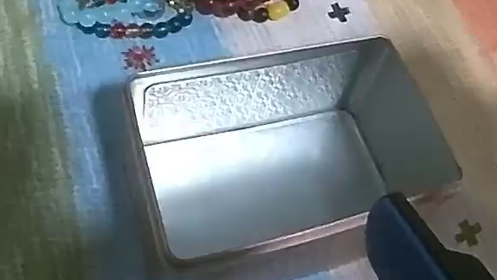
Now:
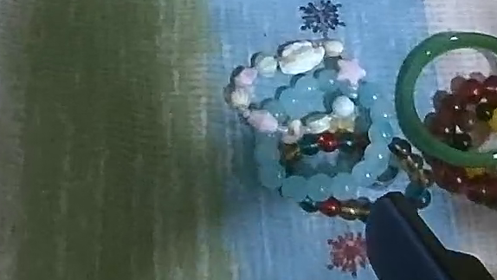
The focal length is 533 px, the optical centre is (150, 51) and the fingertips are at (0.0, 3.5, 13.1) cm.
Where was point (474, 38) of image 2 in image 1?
out of view
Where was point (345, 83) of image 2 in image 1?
out of view
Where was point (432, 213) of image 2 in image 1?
[200, 29]
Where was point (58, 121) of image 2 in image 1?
out of view
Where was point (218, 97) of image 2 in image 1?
out of view
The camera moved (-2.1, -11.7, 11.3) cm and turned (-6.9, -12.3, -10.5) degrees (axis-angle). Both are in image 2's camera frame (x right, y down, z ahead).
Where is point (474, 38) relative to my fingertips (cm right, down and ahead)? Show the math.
Same point in image 1: out of view, so can't triangulate
Estimated depth: about 24.0 cm
Right of the camera: about 16.8 cm
Down from the camera: about -0.7 cm
Offset = (right, down, depth) - fingertips = (16.8, -0.7, 24.0) - (0.0, 3.5, 13.1) = (16.8, -4.2, 10.9) cm
Between the fingers? no
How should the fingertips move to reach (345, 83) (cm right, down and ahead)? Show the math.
Same point in image 1: out of view, so can't triangulate
Estimated depth: about 24.0 cm
Right of the camera: about 9.2 cm
Down from the camera: about 1.5 cm
Offset = (right, down, depth) - fingertips = (9.2, 1.5, 24.0) - (0.0, 3.5, 13.1) = (9.2, -2.0, 10.9) cm
Between the fingers? no
